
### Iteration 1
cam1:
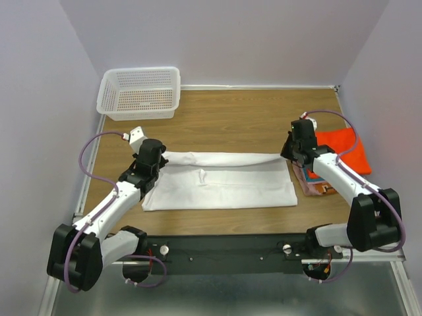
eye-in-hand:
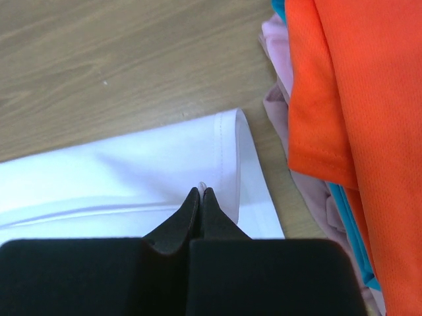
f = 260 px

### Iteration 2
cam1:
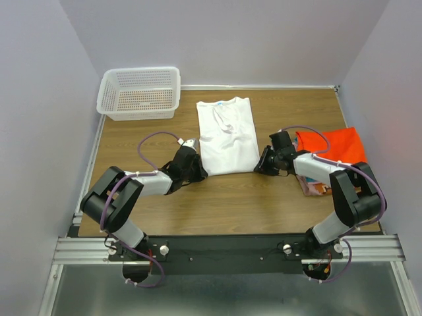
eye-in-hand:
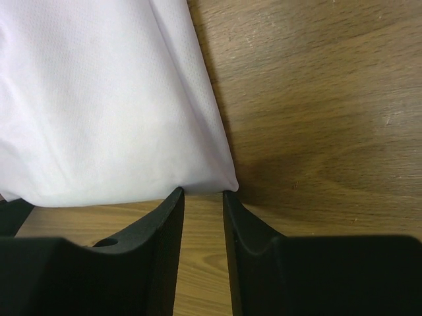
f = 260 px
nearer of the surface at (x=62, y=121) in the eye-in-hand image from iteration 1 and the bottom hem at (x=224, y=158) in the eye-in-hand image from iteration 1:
the bottom hem at (x=224, y=158) in the eye-in-hand image from iteration 1
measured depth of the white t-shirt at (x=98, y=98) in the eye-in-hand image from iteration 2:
0.15 meters
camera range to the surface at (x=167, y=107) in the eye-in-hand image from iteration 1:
0.23 meters
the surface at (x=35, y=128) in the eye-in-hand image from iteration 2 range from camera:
0.18 meters
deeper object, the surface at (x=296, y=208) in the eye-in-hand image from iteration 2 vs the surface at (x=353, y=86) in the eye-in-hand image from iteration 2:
the surface at (x=296, y=208) in the eye-in-hand image from iteration 2
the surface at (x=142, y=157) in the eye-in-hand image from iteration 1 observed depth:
0.23 meters
